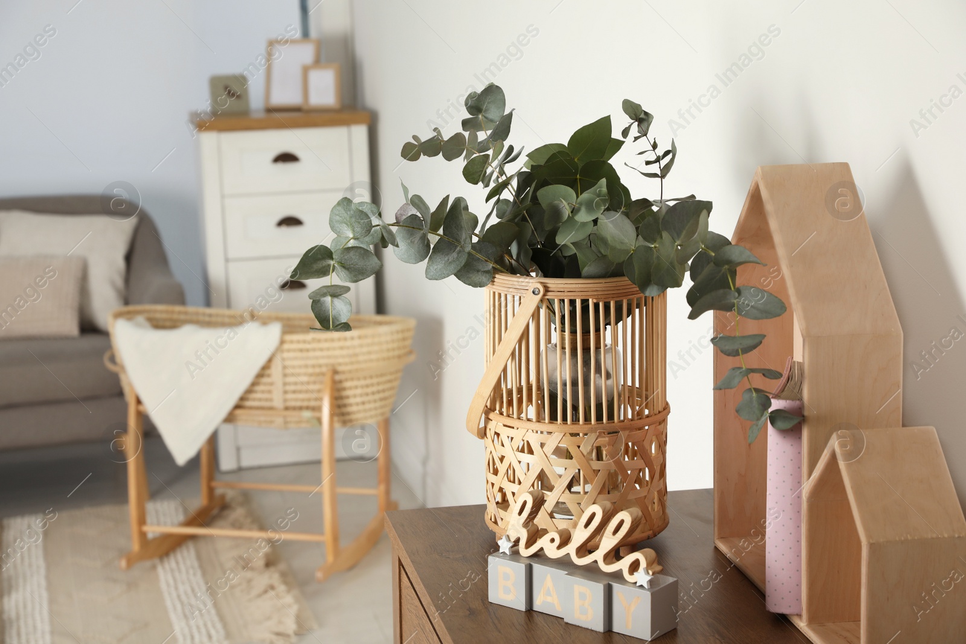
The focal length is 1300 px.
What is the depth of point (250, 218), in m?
4.150
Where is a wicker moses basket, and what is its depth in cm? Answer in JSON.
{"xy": [284, 405], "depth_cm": 344.4}
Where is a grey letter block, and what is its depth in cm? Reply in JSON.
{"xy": [589, 599], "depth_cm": 134.4}
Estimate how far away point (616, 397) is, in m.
1.450
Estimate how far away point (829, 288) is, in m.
1.335
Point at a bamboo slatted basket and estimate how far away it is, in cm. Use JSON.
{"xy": [573, 400], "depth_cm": 150.5}
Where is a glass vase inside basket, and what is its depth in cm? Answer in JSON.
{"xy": [591, 379], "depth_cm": 144.4}
